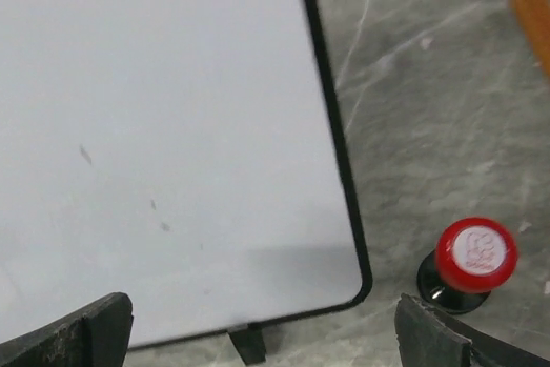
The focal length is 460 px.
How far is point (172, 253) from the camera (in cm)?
23.1
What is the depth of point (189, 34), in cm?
16.5
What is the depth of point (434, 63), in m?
0.32
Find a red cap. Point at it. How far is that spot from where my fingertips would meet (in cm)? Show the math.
Where the fingertips would meet: at (262, 307), depth ≈ 14.9 cm
Red cap: at (474, 257), depth ≈ 20.7 cm
Forward = object depth - fingertip depth = 20.7 - 14.9 = 5.8 cm
Right of the fingertips ≈ 9.4 cm
Down from the fingertips ≈ -1.6 cm
Total distance = sqrt(forward^2 + right^2 + down^2) = sqrt(5.8^2 + 9.4^2 + (-1.6)^2) = 11.2 cm
